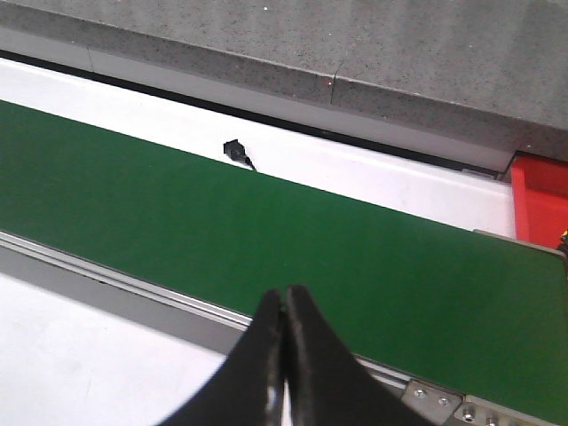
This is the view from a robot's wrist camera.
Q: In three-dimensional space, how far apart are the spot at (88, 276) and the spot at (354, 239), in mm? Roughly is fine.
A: 216
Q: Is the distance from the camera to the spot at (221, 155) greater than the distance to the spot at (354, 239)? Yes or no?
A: yes
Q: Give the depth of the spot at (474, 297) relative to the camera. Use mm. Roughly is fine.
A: 334
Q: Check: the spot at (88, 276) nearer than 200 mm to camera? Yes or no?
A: no
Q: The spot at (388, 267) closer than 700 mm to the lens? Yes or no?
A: yes
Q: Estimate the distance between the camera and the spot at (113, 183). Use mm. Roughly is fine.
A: 401
